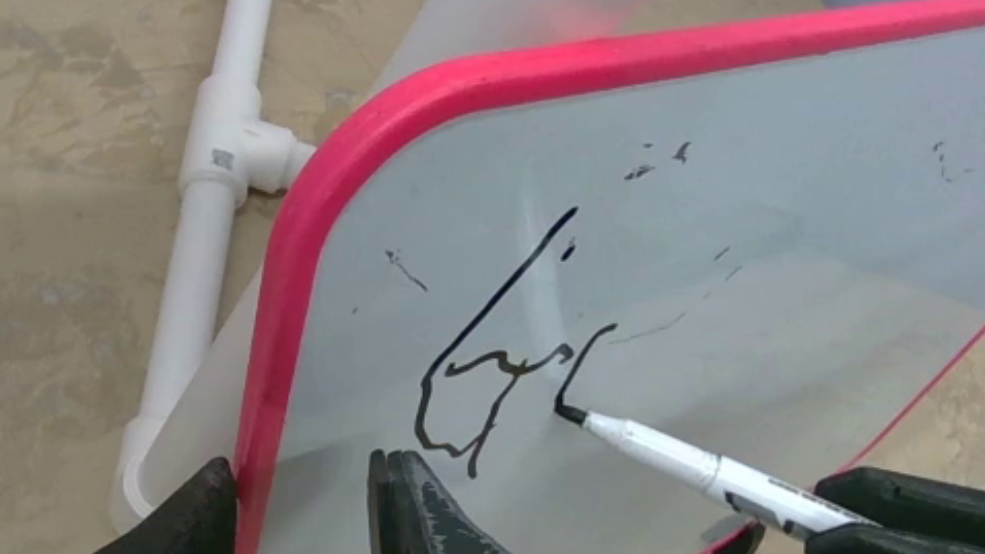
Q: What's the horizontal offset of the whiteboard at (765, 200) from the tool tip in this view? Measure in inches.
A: right: 3.5 in
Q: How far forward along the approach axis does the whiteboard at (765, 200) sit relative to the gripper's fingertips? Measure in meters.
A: 0.056 m
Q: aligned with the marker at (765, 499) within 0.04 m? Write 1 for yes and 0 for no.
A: 0
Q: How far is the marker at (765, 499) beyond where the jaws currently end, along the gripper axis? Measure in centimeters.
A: 1.4 cm
